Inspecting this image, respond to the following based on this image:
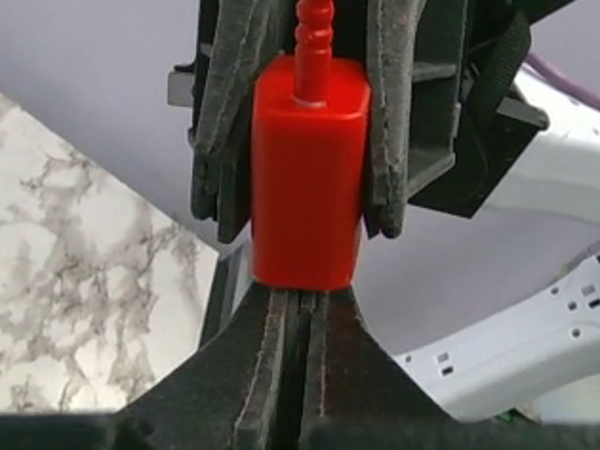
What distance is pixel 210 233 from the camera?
31.53 inches

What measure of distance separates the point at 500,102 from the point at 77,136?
1.765ft

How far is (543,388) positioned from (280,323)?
415 millimetres

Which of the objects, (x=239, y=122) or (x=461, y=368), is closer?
(x=239, y=122)

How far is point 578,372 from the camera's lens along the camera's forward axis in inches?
18.53

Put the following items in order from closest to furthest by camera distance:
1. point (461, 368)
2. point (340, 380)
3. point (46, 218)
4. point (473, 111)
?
point (340, 380) → point (473, 111) → point (461, 368) → point (46, 218)

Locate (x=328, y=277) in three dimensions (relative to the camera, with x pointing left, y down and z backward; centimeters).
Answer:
(-0.5, 0.8, -12.1)

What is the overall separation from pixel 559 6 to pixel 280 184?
212 millimetres

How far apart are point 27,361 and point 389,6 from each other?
46.9 cm

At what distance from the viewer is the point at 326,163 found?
4.39 inches

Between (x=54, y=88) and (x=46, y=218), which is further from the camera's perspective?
(x=54, y=88)

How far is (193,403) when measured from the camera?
0.08 metres

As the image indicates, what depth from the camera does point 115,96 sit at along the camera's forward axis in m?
0.72

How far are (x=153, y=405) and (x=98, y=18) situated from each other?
65.2cm

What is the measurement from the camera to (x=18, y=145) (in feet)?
2.18

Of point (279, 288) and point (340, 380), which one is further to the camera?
point (279, 288)

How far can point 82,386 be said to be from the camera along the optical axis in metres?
0.56

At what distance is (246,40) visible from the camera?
13.2 cm

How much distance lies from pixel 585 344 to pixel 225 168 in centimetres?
39.3

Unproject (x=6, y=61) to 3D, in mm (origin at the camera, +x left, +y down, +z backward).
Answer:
(273, -152, -703)

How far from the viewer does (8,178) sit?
633 mm

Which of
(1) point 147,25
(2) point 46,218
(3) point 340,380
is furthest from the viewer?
(1) point 147,25

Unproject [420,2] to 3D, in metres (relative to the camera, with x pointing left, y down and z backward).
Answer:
(-0.023, -0.042, -0.140)
